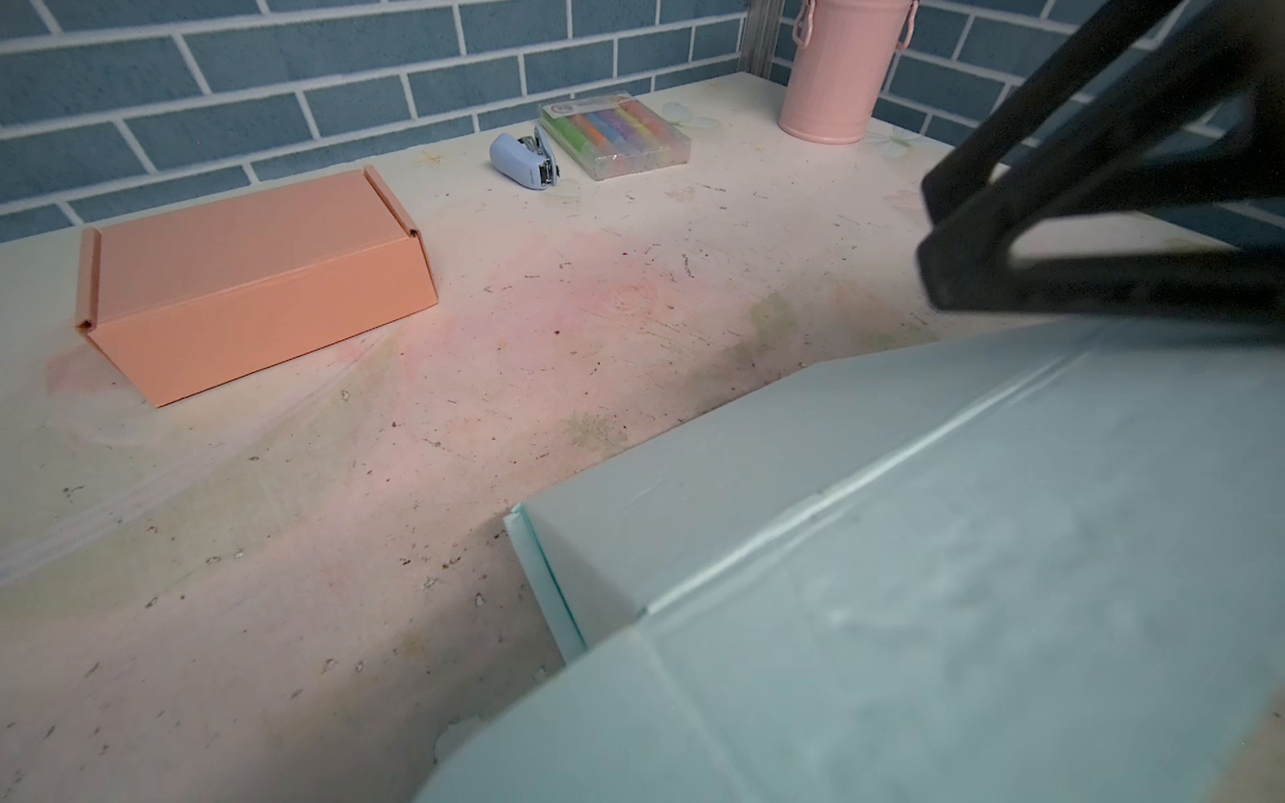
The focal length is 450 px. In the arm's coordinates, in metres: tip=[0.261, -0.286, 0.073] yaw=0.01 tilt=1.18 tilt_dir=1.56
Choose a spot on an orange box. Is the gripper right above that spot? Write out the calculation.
Orange box: at (221, 288)
Going straight down, the gripper lands at: (611, 757)
Offset right in the image ≈ -0.195 m
Offset up in the image ≈ 0.176 m
Image right, in the arm's axes = (cos(yaw), sin(yaw)) = (cos(0.01), sin(0.01)) = (1.000, 0.010)
Image up, in the arm's axes = (-sin(yaw), cos(yaw)) = (-0.010, 1.000)
Move = offset right × image right + offset up × image up = -0.195 × (1.000, 0.010) + 0.176 × (-0.010, 1.000) = (-0.197, 0.174) m
Goal = tip + move = (0.261, -0.286) + (-0.197, 0.174) = (0.064, -0.112) m
Length of the move = √((-0.197)² + 0.174²) = 0.263 m
Lined up (within 0.02 m)? 0.263 ≥ 0.02, so no
